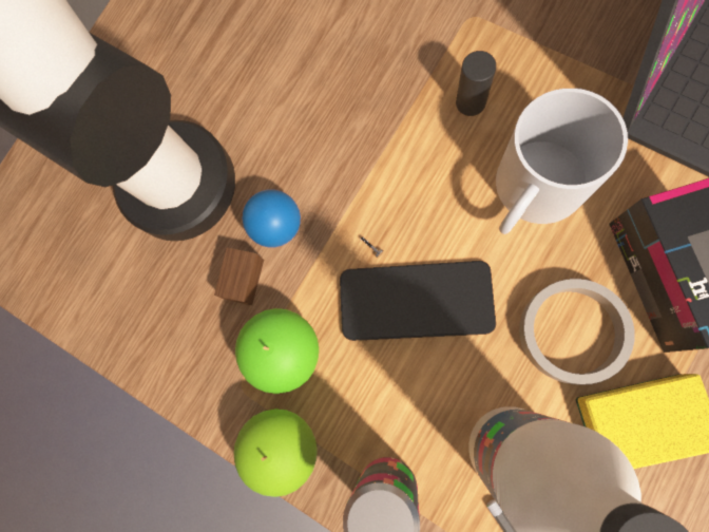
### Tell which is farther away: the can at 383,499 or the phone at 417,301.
phone

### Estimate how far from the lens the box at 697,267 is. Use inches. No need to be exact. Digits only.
18

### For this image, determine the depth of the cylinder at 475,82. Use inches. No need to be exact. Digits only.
20

